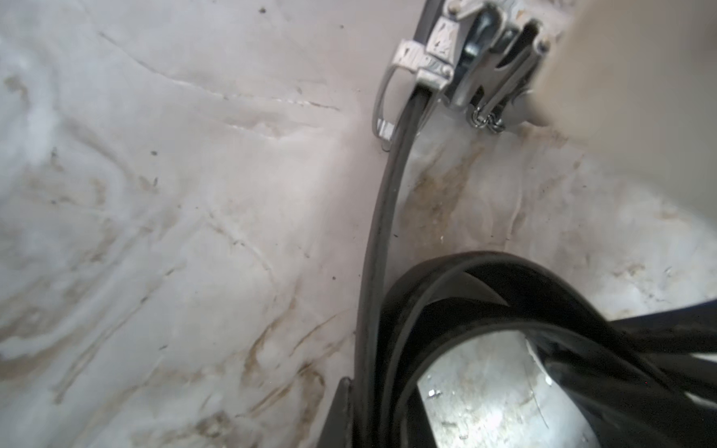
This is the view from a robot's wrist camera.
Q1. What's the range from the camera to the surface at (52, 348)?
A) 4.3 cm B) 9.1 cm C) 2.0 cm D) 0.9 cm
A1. B) 9.1 cm

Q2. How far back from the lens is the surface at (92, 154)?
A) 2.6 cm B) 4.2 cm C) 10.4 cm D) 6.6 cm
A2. C) 10.4 cm

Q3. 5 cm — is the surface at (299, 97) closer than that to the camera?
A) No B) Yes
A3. A) No

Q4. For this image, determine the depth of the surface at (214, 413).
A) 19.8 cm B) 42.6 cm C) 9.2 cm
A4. C) 9.2 cm

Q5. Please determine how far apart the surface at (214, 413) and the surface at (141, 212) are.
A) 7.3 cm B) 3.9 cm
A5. A) 7.3 cm

